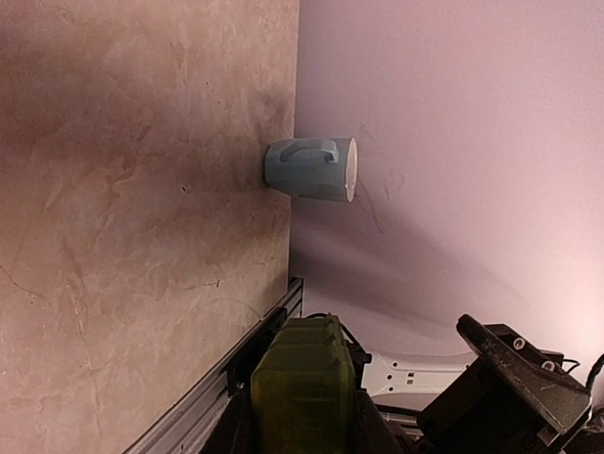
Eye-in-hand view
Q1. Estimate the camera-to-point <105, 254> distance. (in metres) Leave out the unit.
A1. 0.215

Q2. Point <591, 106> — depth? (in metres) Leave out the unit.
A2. 0.482

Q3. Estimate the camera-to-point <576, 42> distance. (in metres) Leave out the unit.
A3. 0.466

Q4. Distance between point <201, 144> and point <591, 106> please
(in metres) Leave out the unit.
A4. 0.653

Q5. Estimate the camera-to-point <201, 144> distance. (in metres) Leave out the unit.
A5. 0.318

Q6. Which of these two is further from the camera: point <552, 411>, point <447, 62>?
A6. point <447, 62>

